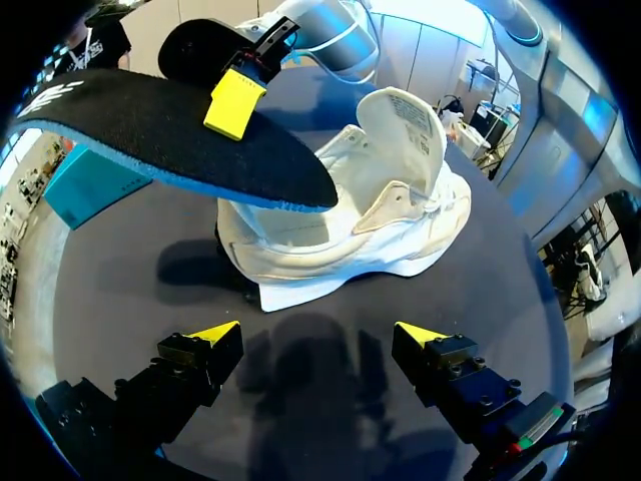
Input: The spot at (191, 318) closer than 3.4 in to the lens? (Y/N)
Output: N.
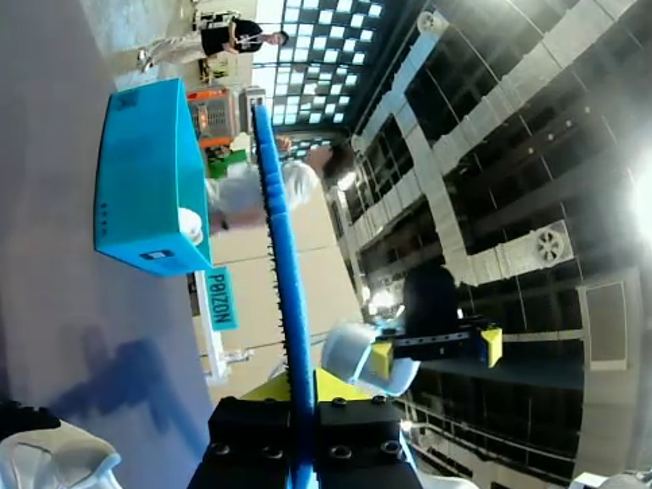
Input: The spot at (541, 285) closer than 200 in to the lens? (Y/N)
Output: Y.
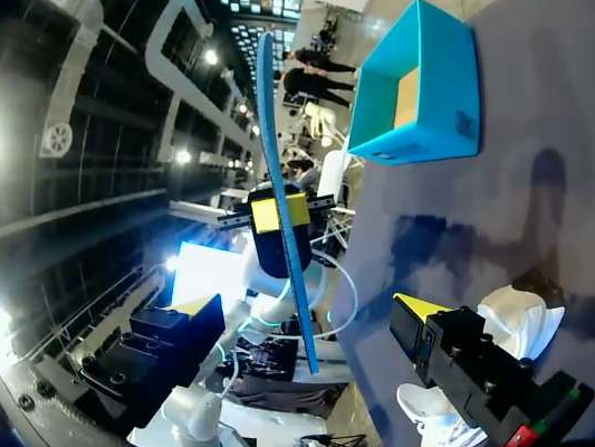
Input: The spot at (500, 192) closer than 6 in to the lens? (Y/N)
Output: N.
